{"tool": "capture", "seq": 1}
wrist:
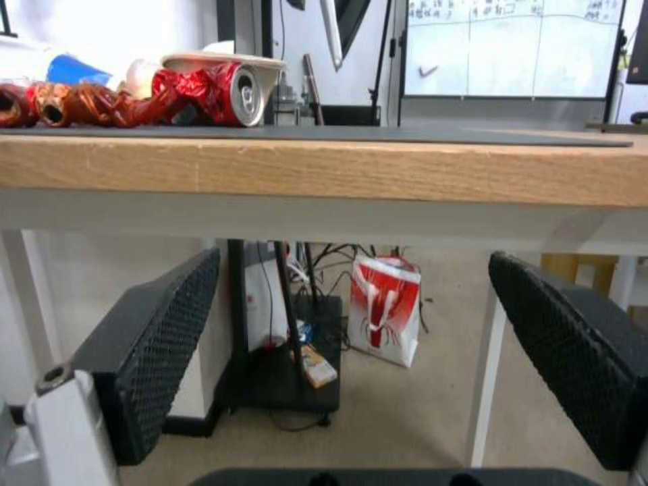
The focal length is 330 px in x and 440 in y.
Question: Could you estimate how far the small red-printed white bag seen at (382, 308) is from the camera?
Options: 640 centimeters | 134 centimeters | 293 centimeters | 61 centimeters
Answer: 134 centimeters

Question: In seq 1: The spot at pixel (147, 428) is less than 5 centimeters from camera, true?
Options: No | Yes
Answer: No

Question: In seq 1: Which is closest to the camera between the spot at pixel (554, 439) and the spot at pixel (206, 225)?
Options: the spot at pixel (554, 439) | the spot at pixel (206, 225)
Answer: the spot at pixel (206, 225)

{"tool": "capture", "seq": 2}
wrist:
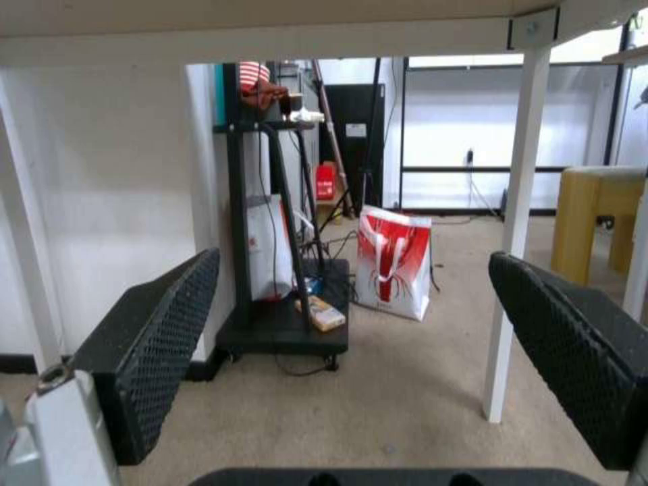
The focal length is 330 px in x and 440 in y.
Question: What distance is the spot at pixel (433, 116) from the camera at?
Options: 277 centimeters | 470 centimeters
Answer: 277 centimeters

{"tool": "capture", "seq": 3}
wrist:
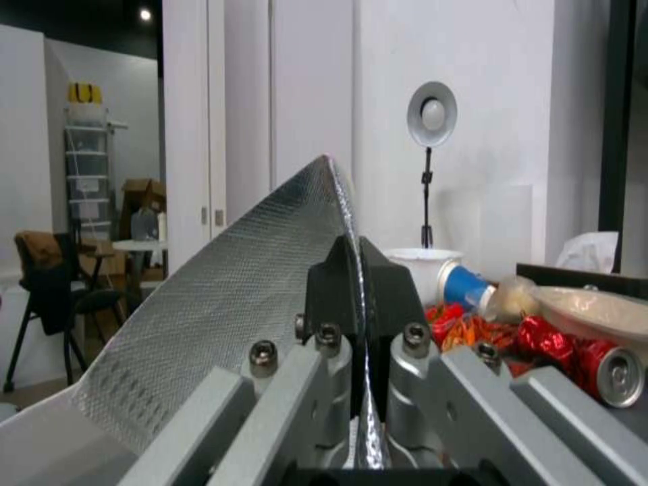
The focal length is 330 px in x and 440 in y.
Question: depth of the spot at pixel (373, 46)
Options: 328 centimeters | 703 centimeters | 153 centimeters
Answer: 153 centimeters

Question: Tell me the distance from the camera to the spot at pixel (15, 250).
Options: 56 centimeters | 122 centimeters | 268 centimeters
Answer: 268 centimeters

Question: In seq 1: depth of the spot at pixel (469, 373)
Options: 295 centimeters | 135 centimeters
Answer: 135 centimeters

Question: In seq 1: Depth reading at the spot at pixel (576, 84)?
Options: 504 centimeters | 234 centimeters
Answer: 234 centimeters

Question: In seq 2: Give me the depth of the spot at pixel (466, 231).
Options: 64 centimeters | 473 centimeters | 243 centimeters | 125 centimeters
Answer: 243 centimeters

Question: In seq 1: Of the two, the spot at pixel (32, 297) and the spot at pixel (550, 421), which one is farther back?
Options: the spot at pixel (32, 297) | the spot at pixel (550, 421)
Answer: the spot at pixel (550, 421)

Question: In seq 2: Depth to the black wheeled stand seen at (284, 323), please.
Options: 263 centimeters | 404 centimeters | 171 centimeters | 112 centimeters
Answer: 112 centimeters

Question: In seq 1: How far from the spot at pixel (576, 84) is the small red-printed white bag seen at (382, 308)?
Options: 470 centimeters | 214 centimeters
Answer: 214 centimeters

